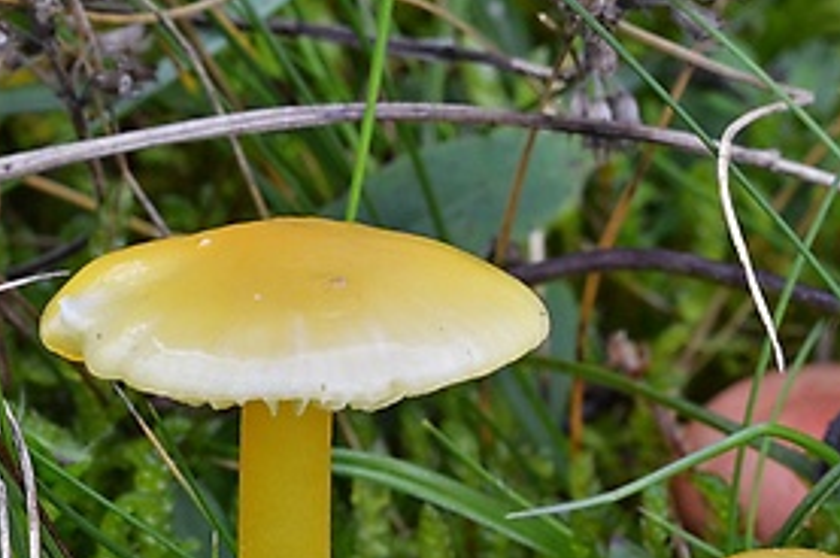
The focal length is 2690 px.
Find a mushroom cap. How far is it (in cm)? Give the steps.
Location: (292, 316)
Opposite edges: (43, 316), (547, 316)
Span in pixels = 547 - 43 = 504 px
Real span ≈ 3.3 cm
Depth = focal length × real span / span in pixels = 2690 × 3.3 / 504 = 17.6 cm
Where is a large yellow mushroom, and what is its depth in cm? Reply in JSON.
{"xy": [286, 389], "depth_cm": 17.1}
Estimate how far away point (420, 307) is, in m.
0.18
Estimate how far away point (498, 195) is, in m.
0.28
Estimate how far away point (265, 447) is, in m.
0.19
